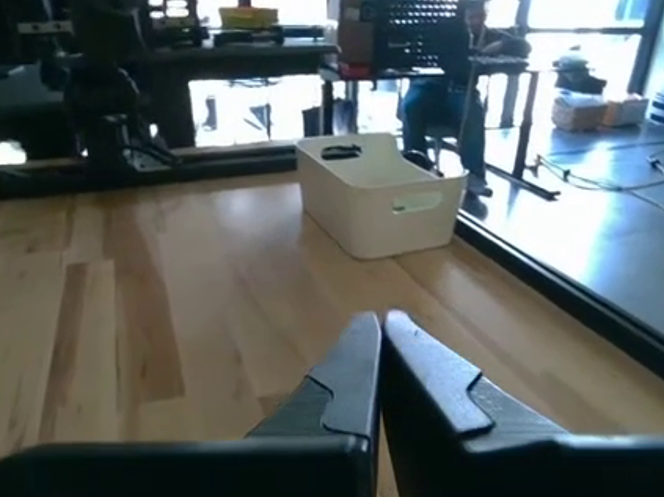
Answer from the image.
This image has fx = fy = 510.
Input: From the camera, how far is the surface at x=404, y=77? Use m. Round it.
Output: 2.54
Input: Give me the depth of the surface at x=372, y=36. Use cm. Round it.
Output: 239
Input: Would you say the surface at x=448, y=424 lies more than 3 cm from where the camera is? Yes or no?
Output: Yes
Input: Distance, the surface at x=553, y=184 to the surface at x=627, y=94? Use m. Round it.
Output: 2.26
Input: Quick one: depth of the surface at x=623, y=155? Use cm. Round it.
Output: 396
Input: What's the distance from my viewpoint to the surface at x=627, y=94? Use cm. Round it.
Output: 485
